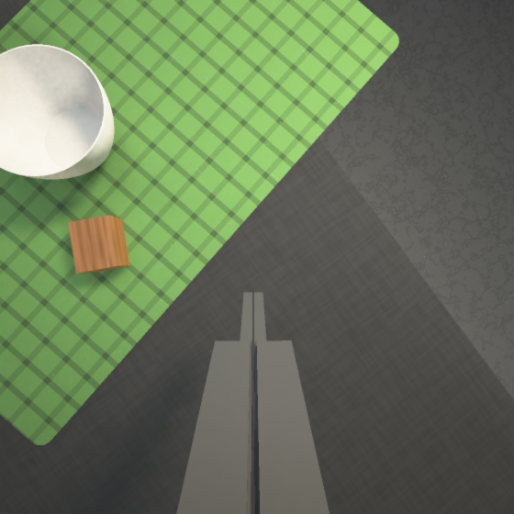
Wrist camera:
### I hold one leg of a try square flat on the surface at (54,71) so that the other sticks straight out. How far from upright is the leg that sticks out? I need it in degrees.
67°

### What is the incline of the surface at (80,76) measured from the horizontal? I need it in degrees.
66°

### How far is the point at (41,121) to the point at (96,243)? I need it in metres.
0.132 metres

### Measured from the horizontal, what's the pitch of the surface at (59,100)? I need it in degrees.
54°

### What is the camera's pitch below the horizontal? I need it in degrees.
87°

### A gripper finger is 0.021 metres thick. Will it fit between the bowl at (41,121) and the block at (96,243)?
yes

